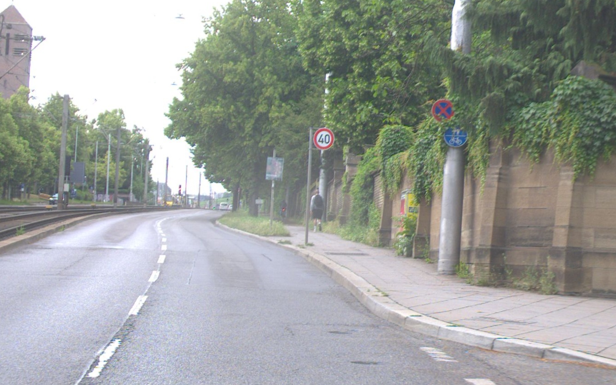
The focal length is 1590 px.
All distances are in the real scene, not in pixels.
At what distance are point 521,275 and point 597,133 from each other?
2.90 m

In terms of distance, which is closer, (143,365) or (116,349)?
(143,365)

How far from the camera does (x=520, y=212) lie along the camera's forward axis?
2525 cm

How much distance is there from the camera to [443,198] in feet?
112

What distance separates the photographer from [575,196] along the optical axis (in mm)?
23721

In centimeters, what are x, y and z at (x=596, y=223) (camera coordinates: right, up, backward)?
(430, -45, -2352)

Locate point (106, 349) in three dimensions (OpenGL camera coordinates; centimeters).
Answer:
(-186, -144, -1469)

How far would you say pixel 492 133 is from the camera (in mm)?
25594

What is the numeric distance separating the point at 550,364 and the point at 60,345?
460 cm

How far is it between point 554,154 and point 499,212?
4.66 feet

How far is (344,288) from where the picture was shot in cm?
2452

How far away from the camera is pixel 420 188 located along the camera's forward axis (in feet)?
131

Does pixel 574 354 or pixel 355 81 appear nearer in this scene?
pixel 574 354

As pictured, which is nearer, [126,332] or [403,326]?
[126,332]

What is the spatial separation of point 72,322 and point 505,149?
34.0ft

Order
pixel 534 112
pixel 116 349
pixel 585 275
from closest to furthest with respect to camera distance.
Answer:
1. pixel 116 349
2. pixel 585 275
3. pixel 534 112

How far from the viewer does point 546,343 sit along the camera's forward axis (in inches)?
624

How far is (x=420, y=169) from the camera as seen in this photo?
3951cm

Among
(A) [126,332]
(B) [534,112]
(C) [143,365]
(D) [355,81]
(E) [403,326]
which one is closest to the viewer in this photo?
(C) [143,365]

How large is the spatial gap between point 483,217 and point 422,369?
573 inches

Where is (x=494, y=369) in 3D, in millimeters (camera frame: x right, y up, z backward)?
(1672, -1570, -14171)

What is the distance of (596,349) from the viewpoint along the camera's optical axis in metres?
15.6

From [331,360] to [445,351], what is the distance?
1.74m
